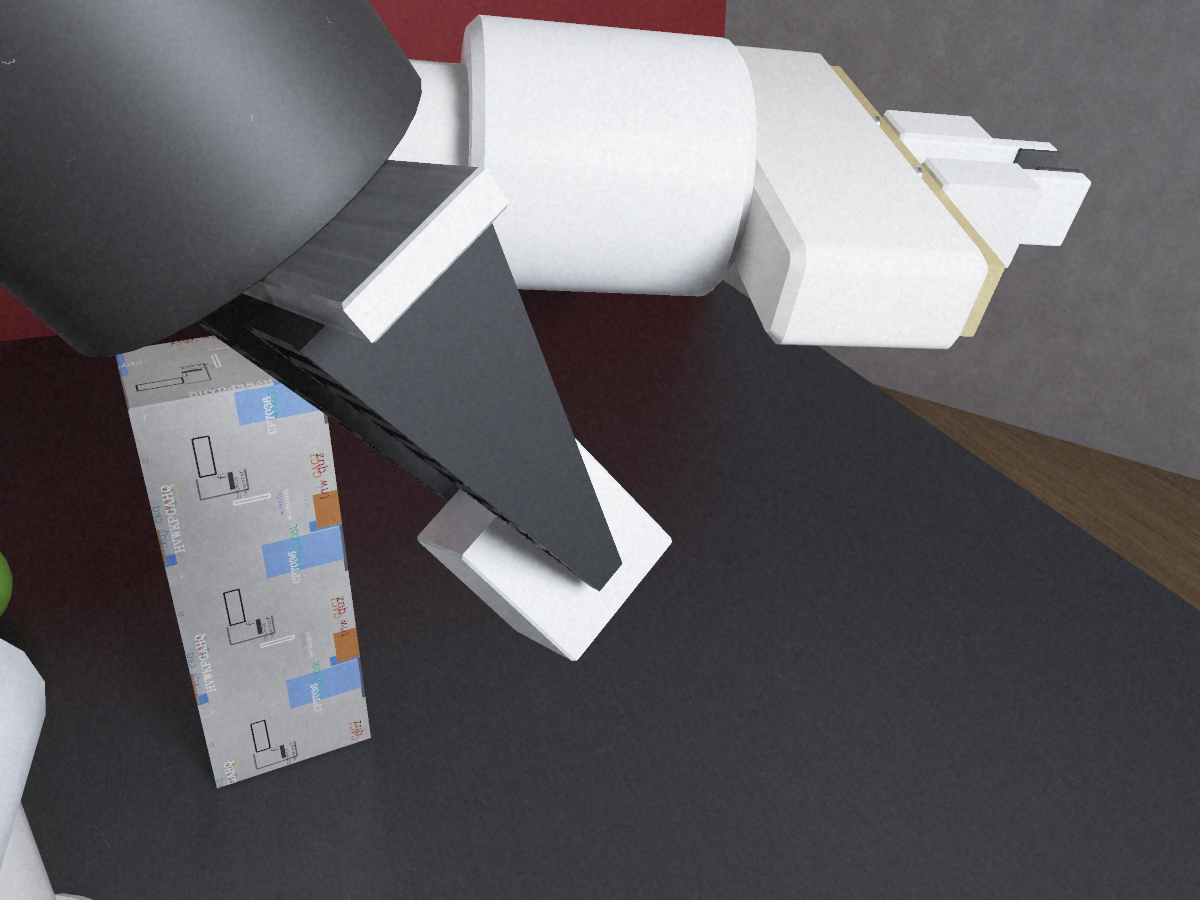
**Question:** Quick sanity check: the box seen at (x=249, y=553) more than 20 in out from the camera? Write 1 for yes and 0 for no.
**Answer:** 0

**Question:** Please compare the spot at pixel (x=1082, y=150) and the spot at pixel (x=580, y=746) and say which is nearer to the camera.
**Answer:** the spot at pixel (x=580, y=746)

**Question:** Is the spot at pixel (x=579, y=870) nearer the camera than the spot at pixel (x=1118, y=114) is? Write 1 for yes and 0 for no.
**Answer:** 1

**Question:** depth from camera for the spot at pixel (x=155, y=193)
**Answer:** approx. 5 in

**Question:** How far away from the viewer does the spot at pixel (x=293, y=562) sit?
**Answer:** approx. 17 in

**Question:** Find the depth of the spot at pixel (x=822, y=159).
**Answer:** approx. 11 in

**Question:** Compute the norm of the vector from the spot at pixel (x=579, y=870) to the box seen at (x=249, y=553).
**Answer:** approx. 8 in

